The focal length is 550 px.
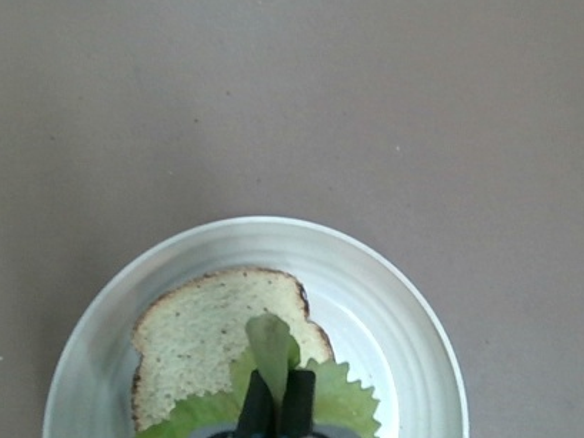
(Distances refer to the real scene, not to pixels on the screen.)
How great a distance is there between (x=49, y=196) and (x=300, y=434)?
0.244 meters

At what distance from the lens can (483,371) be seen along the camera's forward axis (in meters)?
0.290

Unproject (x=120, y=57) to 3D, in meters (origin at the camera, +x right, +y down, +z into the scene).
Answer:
(-0.103, -0.097, 0.336)

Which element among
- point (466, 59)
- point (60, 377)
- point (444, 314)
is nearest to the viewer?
point (60, 377)

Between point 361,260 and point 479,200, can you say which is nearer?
point 361,260

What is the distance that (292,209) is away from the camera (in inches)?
12.28

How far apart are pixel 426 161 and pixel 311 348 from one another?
4.95 inches

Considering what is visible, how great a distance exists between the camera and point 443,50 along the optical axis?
1.099 ft

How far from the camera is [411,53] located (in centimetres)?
33.4

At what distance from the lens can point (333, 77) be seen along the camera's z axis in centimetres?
33.1

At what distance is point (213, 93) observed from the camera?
0.329 metres

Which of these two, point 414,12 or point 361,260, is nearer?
point 361,260

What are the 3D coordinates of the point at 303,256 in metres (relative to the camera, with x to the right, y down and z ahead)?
(0.006, 0.019, 0.290)

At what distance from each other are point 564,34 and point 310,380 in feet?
0.974

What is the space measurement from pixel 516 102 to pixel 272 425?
0.265 meters

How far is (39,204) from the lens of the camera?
0.314 m

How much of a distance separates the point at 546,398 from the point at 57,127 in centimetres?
31.0

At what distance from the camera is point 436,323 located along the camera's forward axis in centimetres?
27.1

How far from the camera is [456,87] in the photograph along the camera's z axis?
1.078 ft

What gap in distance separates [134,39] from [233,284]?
0.166 m

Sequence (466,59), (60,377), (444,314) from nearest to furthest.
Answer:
(60,377), (444,314), (466,59)

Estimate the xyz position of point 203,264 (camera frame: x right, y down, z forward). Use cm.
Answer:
(-4.5, 2.4, 29.0)

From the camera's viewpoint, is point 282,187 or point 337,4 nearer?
point 282,187
